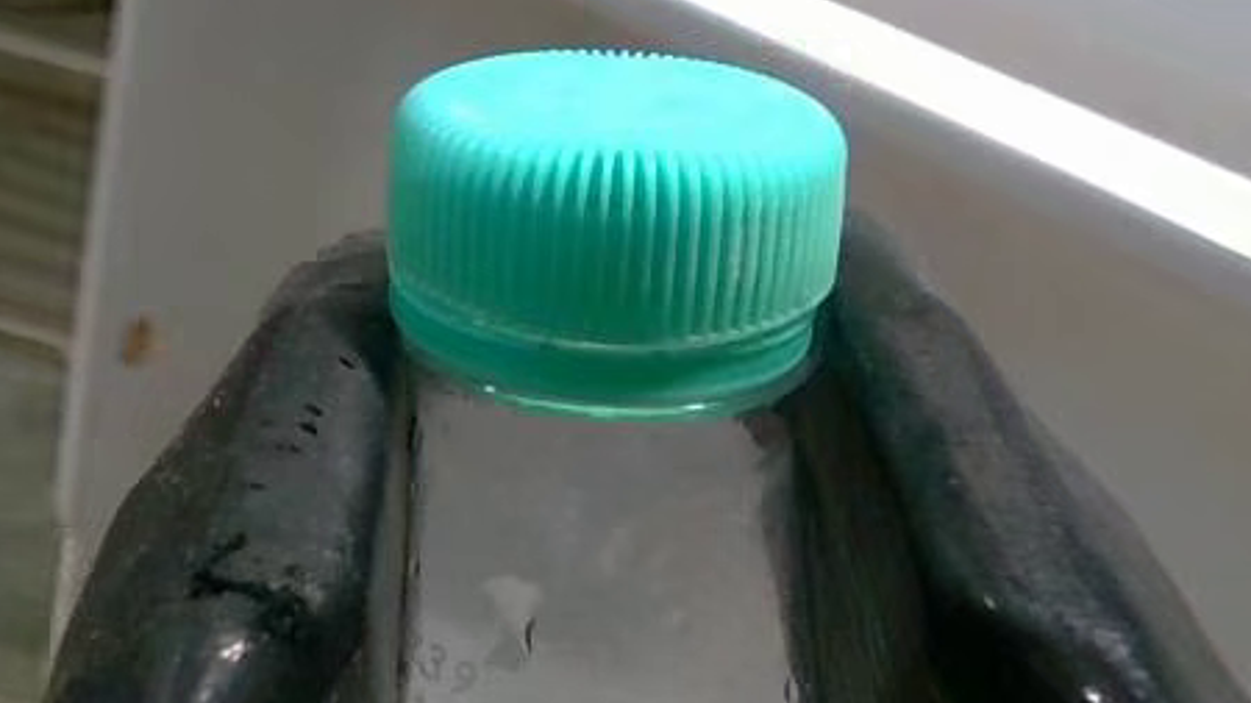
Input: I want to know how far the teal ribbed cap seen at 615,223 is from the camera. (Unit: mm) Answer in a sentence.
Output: Looking through the camera, the teal ribbed cap seen at 615,223 is about 65 millimetres away.
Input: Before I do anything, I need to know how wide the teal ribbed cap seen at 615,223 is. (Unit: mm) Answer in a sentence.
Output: The span of the teal ribbed cap seen at 615,223 from edge to edge is 29 millimetres.
